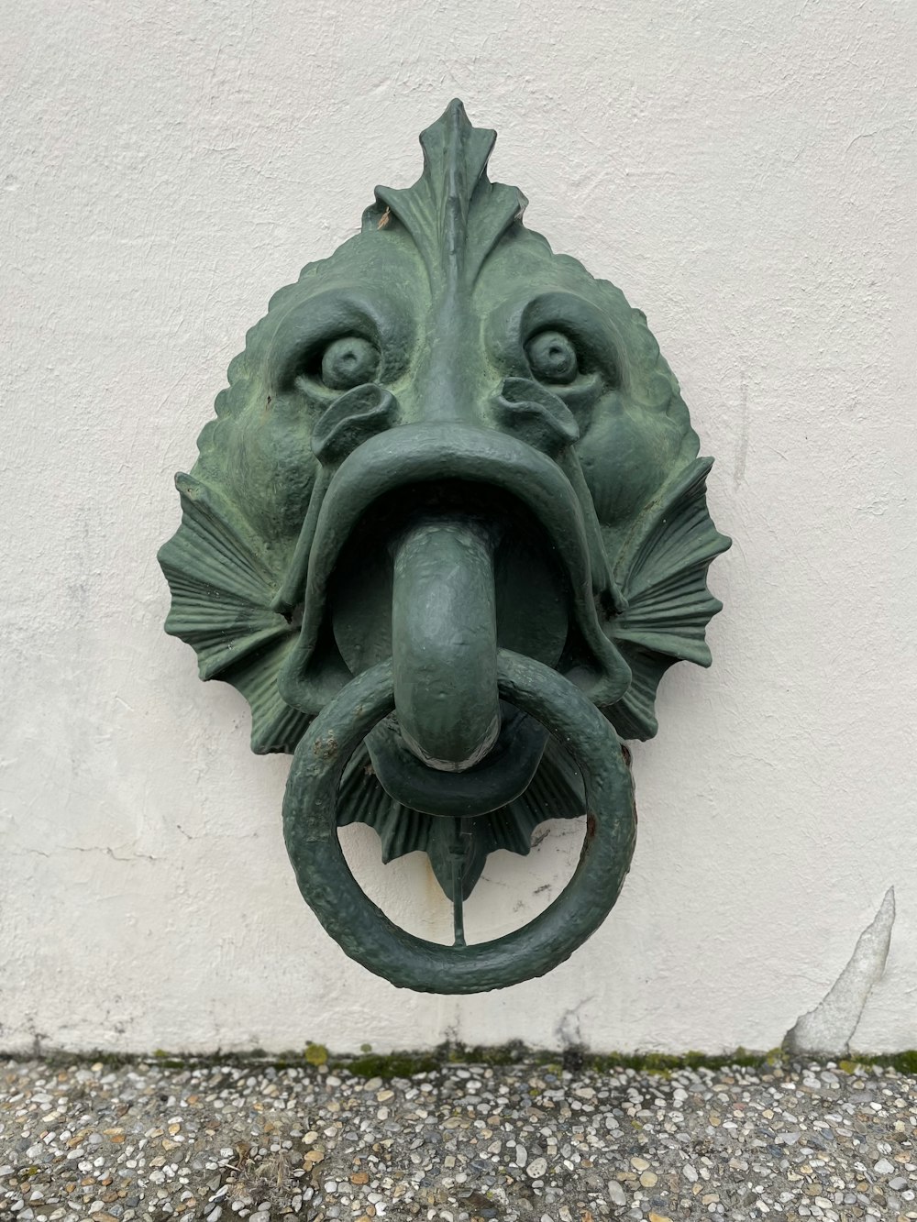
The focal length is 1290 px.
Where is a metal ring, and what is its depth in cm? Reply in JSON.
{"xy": [482, 956], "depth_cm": 80.6}
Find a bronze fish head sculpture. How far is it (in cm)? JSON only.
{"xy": [447, 517], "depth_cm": 81.9}
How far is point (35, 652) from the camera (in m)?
1.069
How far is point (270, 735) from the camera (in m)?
0.993
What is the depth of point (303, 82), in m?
1.014
